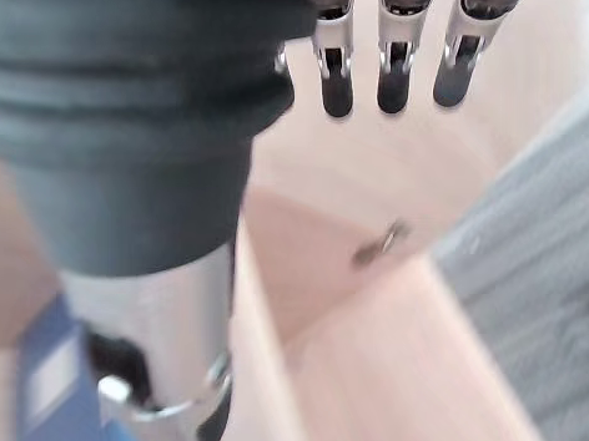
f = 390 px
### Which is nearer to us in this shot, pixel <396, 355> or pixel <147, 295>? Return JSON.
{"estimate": "pixel <147, 295>"}

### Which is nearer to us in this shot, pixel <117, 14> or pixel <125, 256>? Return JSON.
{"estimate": "pixel <117, 14>"}

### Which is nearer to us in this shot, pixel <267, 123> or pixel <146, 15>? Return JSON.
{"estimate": "pixel <146, 15>"}

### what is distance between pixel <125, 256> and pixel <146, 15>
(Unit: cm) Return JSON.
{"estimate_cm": 4.0}

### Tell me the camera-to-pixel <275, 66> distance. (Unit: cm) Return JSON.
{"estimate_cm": 6.4}

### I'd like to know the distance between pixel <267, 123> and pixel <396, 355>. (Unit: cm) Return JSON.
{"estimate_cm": 47.7}

